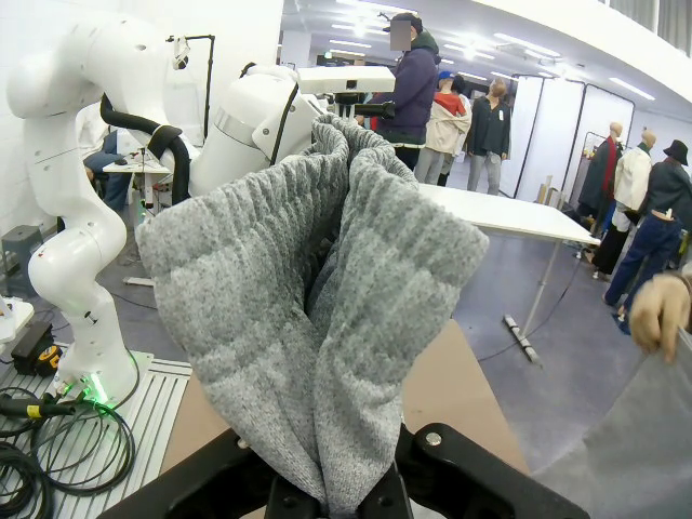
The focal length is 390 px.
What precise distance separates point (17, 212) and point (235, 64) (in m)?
2.371

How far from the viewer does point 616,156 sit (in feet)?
10.222

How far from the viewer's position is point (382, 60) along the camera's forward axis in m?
6.172

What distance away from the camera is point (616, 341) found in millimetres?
2479

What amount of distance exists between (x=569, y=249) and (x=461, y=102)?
83.34 inches

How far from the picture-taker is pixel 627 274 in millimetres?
2708

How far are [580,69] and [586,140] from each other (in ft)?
4.335

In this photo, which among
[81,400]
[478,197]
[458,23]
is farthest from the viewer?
[458,23]

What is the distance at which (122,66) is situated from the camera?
18.12 inches

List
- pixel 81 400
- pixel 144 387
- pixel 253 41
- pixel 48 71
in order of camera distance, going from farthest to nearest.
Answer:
pixel 253 41
pixel 144 387
pixel 81 400
pixel 48 71

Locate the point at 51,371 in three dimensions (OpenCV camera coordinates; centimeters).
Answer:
(-70.6, 24.0, 72.9)

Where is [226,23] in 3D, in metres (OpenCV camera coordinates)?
(-1.132, -2.342, 3.072)

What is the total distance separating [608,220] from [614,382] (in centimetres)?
206.0

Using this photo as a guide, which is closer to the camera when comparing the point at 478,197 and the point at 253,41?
the point at 478,197

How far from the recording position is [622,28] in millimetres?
2924

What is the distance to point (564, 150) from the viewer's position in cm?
446.2

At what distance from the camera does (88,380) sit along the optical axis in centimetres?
67.4

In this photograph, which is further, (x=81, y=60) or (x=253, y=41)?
(x=253, y=41)

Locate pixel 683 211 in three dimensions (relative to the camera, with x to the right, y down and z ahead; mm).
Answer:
(2660, -470, 2235)

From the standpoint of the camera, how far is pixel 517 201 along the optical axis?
7.549 ft

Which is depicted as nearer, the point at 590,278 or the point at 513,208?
the point at 513,208

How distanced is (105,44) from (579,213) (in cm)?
439.3

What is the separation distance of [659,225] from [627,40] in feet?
7.879
